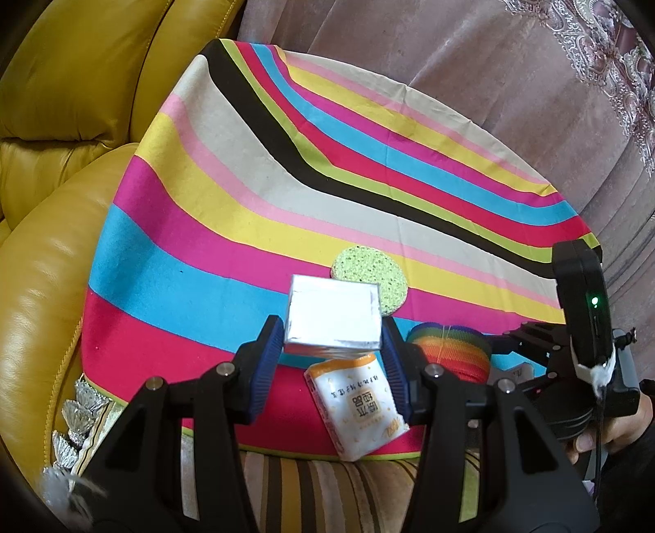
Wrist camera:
Operator: Seen from the camera, which is farther off, pixel (165, 126) or pixel (346, 441)?
Robot: Pixel (165, 126).
Operator: Camera distance of the silver box at (334, 318)? (in centimeters)
Robot: 10.8 centimeters.
Operator: I need to know: is pixel (525, 195) over 40 centimeters from the camera?
Robot: Yes.
Operator: Compare the depth of pixel (489, 260) and pixel (510, 212). Which is farther?
Robot: Pixel (510, 212).
Operator: Could you estimate how far pixel (431, 277) is from the camera? (in centimeters)
Robot: 28.7 centimeters.
Operator: How far is pixel (217, 288) away from the silver box at (334, 318)? (in centimeters)
Robot: 12.8 centimeters.
